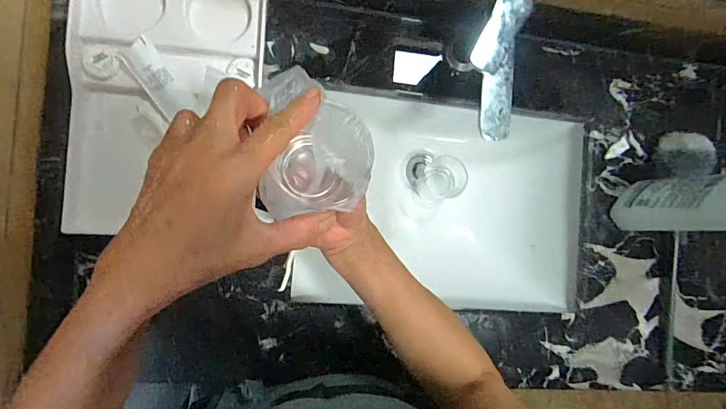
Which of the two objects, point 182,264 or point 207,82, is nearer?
point 182,264

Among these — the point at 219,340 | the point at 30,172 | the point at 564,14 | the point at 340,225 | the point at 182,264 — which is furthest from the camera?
the point at 564,14

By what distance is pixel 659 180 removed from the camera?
589 mm

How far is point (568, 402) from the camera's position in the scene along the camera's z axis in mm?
601

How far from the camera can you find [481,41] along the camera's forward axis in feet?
1.451

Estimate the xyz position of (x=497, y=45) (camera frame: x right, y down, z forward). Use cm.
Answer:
(14.8, -17.5, 45.0)

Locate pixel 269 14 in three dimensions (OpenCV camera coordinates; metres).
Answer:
(-0.123, -0.250, 0.538)

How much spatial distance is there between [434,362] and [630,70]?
20.70 inches

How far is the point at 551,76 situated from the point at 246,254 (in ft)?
1.792

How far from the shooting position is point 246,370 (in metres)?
0.528

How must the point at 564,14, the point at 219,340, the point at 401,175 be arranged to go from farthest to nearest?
the point at 401,175
the point at 564,14
the point at 219,340

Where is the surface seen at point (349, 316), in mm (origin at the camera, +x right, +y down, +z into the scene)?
(-18, 153, 555)

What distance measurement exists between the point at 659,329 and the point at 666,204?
0.690ft

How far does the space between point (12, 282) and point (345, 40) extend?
48.1 centimetres

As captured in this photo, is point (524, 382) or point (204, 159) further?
point (524, 382)

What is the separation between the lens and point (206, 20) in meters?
0.505

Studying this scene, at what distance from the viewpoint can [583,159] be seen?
61.3 centimetres

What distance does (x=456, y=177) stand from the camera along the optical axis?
0.685 m

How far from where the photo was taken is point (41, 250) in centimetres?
45.8

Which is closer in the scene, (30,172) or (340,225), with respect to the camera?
(340,225)

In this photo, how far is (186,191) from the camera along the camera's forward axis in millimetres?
232

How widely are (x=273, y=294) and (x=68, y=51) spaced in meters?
0.376

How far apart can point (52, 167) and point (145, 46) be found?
174 millimetres
